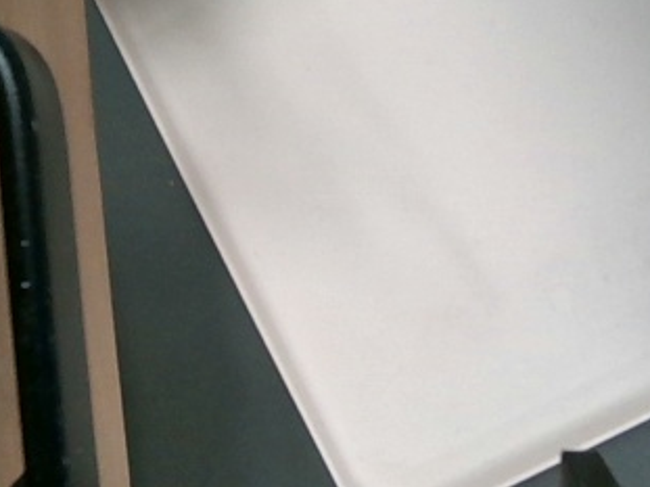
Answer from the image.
(1) From this vantage point, how far off is point column 525, row 111?
Solution: Point column 525, row 111 sits about 37.0 cm away.
(2) depth from camera for point column 274, row 17
Solution: Around 38.6 cm.
(3) Depth-wise, which is further back, point column 159, row 164 or point column 47, row 78?
Solution: Point column 159, row 164 is farther.
(4) What is the distance between the camera and point column 281, row 230?
Solution: That's 39.0 cm.
(5) Which has the larger depth value, point column 383, row 210 or point column 84, row 149?
Solution: Point column 383, row 210 is further.
